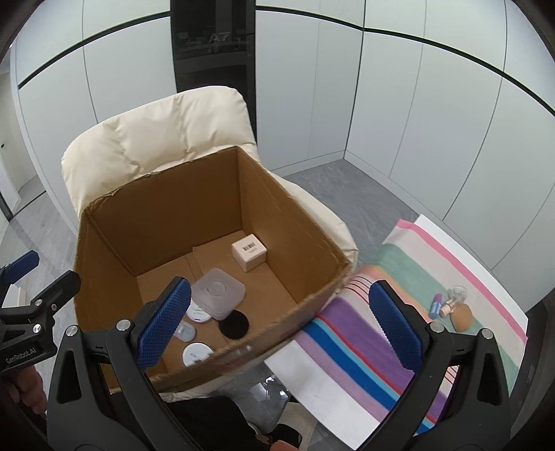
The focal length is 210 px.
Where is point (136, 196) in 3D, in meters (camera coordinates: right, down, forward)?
(-0.227, -0.036, 0.287)

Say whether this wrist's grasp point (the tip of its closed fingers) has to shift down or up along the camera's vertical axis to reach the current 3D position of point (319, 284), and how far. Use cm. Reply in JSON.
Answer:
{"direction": "down", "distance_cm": 5.5}

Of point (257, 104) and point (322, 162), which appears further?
point (322, 162)

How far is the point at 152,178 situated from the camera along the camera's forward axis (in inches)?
11.42

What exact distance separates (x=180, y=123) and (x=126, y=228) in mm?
298

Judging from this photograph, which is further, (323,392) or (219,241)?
(219,241)

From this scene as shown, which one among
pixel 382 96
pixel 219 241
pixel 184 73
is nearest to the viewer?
pixel 219 241

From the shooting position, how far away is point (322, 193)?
128.1 cm

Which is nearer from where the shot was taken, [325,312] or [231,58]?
[325,312]

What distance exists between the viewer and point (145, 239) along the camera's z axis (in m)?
0.346

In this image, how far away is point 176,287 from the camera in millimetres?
93

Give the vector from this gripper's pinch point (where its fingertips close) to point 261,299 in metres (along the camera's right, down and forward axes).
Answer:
(-0.033, 0.117, 0.254)

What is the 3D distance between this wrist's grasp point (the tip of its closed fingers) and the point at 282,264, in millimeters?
248

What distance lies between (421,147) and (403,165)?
193 millimetres

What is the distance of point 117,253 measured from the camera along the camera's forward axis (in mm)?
319

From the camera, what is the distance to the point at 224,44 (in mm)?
670

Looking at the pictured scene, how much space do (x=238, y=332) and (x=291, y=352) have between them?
3.88 inches

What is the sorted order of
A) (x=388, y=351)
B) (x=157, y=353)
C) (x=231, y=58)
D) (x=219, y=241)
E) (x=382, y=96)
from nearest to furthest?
1. (x=157, y=353)
2. (x=388, y=351)
3. (x=219, y=241)
4. (x=231, y=58)
5. (x=382, y=96)

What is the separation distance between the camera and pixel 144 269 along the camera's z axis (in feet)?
1.274

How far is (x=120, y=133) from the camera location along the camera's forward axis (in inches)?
14.79

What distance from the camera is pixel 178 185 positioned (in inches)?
12.88

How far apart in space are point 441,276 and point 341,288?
24.5cm

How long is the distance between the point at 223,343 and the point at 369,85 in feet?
4.865

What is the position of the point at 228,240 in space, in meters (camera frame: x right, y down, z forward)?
(-0.112, 0.050, 0.469)

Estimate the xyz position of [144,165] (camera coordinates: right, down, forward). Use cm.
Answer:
(-32.6, -12.9, 43.7)

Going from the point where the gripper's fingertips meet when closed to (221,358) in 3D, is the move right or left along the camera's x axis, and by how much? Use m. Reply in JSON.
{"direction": "left", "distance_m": 0.052}

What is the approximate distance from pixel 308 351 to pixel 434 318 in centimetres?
25.2
